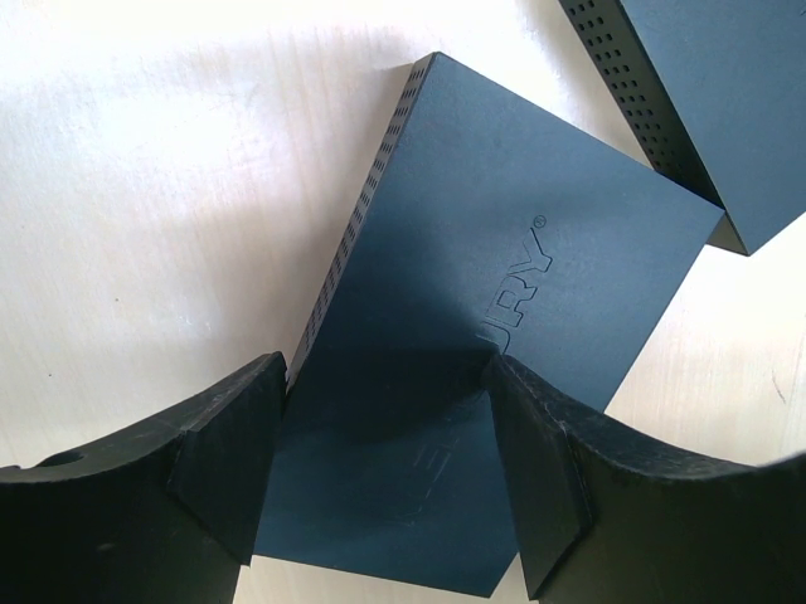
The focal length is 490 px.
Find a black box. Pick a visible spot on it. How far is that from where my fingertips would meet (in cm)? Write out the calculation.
Where the fingertips would meet: at (387, 362), depth ≈ 14.9 cm
Black box: at (501, 227), depth ≈ 13.2 cm
Forward = object depth - fingertip depth = 13.2 - 14.9 = -1.7 cm
Right of the fingertips ≈ 3.1 cm
Down from the fingertips ≈ -3.8 cm
Total distance = √(forward² + right² + down²) = √((-1.7)² + 3.1² + (-3.8)²) = 5.2 cm
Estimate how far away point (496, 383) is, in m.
0.139
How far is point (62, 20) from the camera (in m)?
0.120
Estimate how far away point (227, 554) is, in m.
0.100
